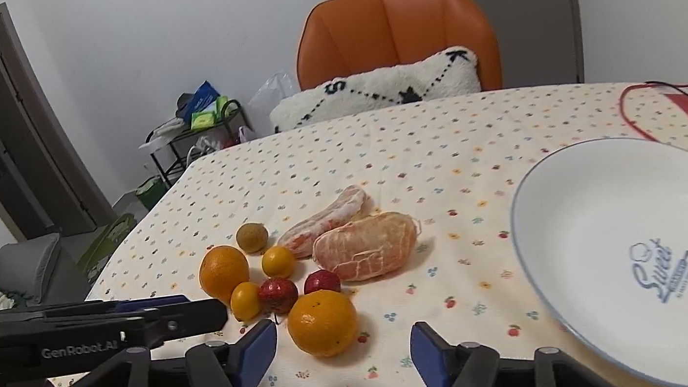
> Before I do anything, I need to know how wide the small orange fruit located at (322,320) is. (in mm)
About 40 millimeters.
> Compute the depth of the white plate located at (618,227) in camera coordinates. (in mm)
I'd estimate 198 millimeters.
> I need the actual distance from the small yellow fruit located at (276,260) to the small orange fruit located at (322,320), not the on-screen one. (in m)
That's roughly 0.083 meters.
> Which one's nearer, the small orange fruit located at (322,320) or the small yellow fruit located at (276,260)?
The small orange fruit, it seems.
